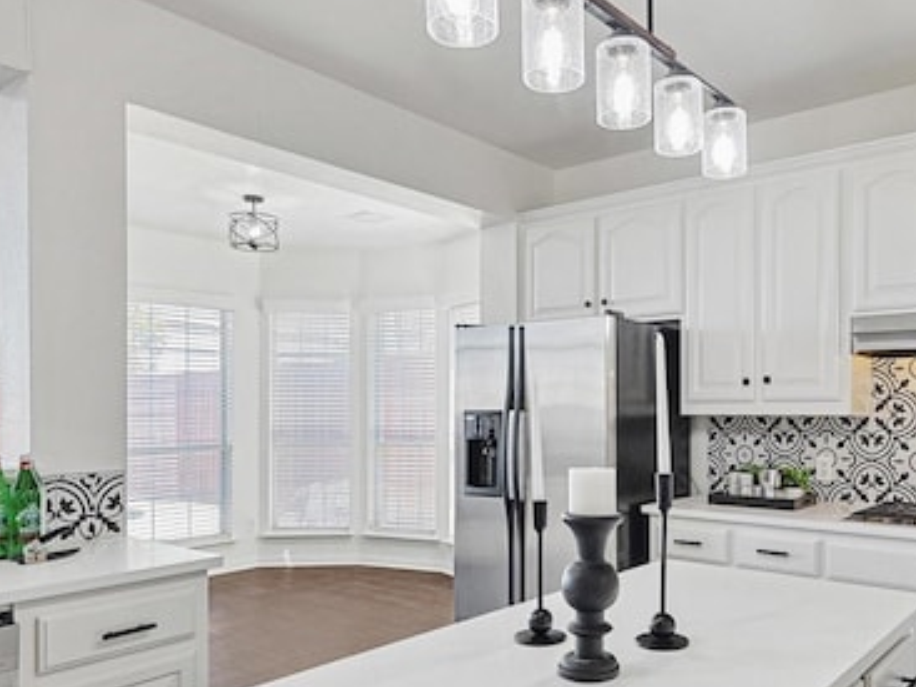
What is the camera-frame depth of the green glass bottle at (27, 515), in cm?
226.2
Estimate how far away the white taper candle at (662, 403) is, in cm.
148.3
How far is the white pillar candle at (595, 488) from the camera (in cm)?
131.4
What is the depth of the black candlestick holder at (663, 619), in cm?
148.1
